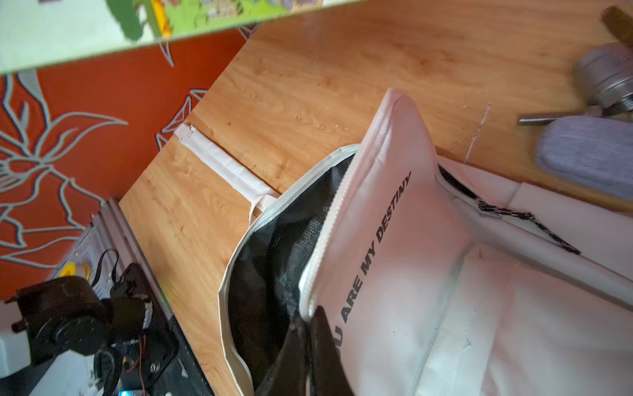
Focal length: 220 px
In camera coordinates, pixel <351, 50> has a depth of 0.42 m.
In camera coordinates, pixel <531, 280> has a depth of 0.22 m.
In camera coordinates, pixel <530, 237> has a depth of 0.23 m.
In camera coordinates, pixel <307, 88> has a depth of 0.43 m.
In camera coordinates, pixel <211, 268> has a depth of 0.37 m.
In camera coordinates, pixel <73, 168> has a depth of 0.48 m.
